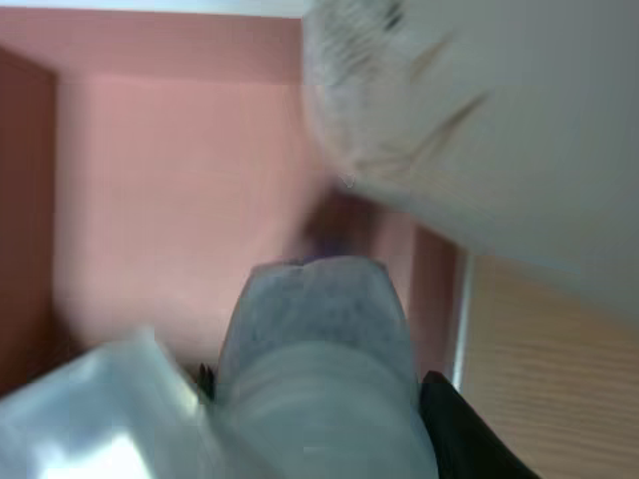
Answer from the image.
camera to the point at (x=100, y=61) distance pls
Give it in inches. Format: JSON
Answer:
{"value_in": 7.8}
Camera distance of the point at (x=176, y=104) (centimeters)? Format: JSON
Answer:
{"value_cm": 21.8}
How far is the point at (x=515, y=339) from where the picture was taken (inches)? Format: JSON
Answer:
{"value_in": 8.6}
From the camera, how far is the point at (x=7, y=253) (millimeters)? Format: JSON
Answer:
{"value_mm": 199}
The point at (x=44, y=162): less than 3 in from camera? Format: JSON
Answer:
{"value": false}
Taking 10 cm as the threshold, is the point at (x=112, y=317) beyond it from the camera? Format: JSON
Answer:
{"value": true}
